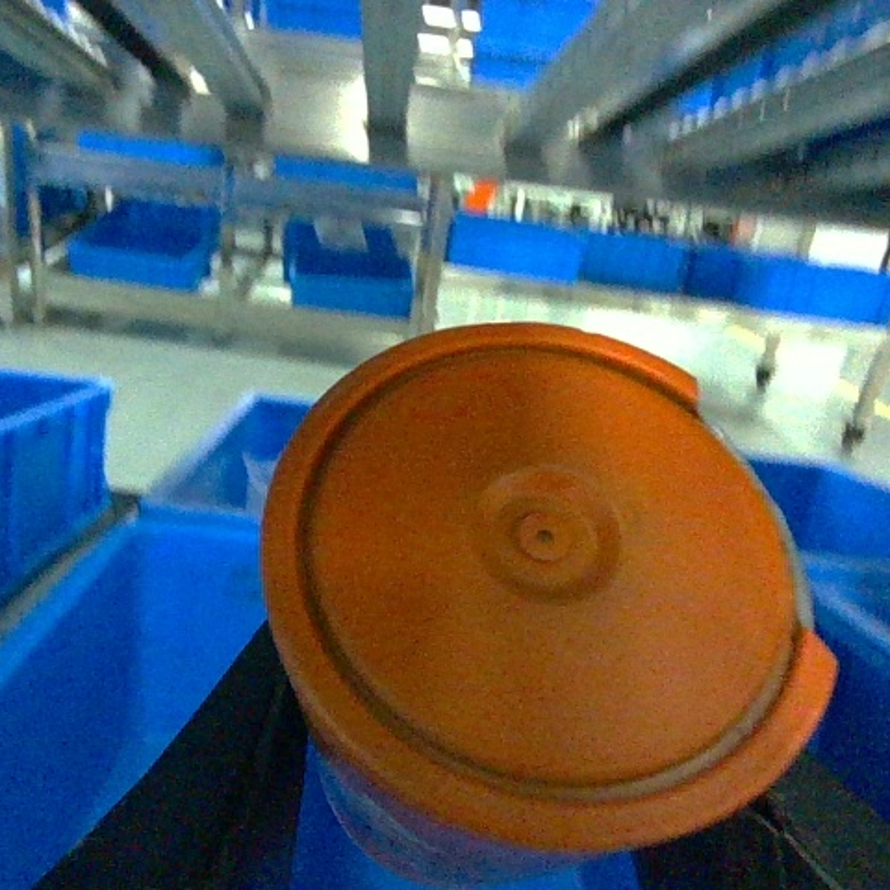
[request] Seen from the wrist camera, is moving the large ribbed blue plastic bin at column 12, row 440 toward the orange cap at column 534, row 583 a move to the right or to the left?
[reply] right
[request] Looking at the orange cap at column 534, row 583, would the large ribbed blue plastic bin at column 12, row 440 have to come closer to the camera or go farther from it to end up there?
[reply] closer
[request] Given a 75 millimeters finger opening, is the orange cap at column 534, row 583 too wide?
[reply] no
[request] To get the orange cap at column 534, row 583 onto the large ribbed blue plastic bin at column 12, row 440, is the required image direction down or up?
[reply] up
